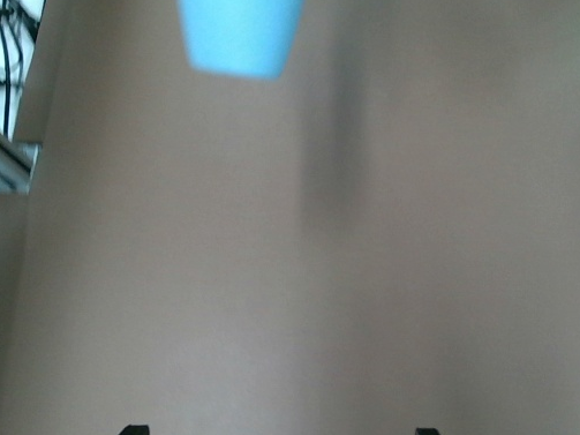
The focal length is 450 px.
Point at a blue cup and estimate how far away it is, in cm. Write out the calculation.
Position in the image: (238, 25)
Endpoints: (183, 31), (295, 31)
Size in the image = 295 - 183 = 112 px
Physical size: about 7.8 cm
Depth = focal length * physical size / size in the image = 450 * 7.8 / 112 = 31.3 cm
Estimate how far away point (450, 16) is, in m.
0.702
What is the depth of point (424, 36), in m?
0.689
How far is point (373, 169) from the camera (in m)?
0.624
